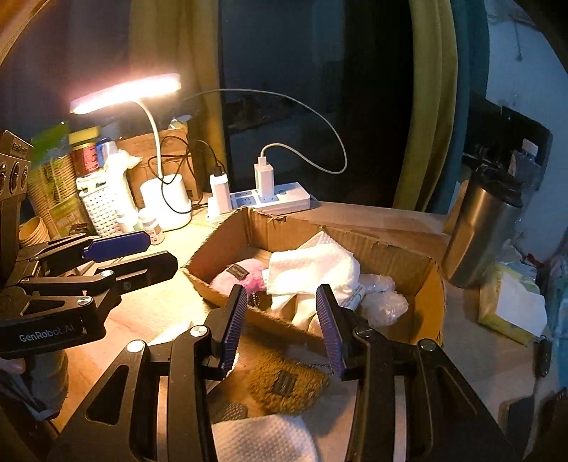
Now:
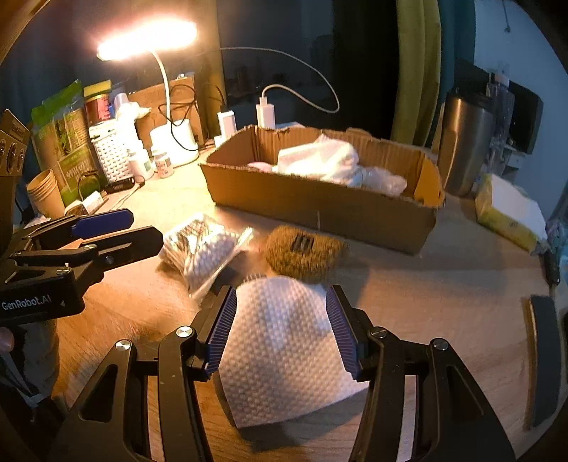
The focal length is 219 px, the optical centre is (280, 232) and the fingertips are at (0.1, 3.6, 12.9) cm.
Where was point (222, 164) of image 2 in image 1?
[206, 271]
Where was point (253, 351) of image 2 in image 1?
out of view
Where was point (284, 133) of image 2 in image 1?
[280, 221]
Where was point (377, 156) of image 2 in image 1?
[382, 262]
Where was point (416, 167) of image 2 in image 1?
[423, 274]
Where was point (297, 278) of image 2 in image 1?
[276, 413]
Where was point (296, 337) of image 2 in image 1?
[270, 461]
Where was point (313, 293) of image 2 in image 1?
[290, 426]
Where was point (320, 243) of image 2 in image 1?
[302, 385]
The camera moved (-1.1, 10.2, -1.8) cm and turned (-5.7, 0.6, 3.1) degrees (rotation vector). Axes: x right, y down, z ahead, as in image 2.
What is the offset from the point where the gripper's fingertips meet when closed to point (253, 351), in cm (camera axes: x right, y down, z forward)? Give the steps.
In image 1: out of view, so can't triangulate
Depth by eye ≈ 12.1 cm
Right of the camera ≈ -1.7 cm
Down from the camera ≈ 7.3 cm
From the fingertips = (right, down, depth) - fingertips = (-1.7, 7.3, 12.1) - (0.1, 3.6, 12.9) = (-1.8, 3.7, -0.8) cm
Between the fingers? no
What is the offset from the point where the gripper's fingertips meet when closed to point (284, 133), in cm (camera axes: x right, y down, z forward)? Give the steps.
In image 1: (280, 221)
Lens distortion: too large to triangulate
Depth by eye ≈ 29.5 cm
Right of the camera ≈ 0.5 cm
Down from the camera ≈ -14.4 cm
From the fingertips = (right, down, depth) - fingertips = (0.5, -14.4, 29.5) - (0.1, 3.6, 12.9) = (0.4, -18.0, 16.6) cm
Between the fingers? no
